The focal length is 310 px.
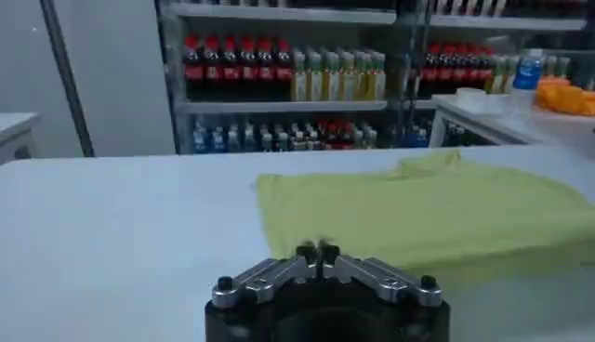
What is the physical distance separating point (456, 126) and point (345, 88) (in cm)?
61.4

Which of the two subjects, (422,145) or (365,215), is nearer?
(365,215)

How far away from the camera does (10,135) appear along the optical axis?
73.8cm

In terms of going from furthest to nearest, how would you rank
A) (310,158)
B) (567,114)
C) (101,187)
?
(567,114), (310,158), (101,187)

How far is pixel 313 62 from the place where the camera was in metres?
1.28

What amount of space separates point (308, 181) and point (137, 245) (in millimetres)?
272

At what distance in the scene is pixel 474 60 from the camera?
141.6cm

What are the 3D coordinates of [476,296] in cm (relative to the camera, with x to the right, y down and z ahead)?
(18.3, 12.5, 31.3)

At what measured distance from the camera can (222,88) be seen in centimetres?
126.8

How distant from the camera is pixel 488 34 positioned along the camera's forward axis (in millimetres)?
1654

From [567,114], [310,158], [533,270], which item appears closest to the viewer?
[533,270]

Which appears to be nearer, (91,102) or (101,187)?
(101,187)

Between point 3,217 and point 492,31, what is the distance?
2.08 meters

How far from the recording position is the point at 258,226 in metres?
0.41

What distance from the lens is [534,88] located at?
3.056 feet

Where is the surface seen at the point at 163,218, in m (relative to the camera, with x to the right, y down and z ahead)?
(-0.183, 0.059, 0.413)

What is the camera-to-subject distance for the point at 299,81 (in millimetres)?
1290

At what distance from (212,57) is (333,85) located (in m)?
0.51

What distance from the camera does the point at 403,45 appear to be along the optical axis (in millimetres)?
1247

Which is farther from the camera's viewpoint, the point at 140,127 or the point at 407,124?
the point at 140,127

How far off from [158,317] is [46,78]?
1.90 meters

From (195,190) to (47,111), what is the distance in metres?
1.74

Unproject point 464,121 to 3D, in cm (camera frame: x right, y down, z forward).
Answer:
(60.8, -19.7, 111.9)
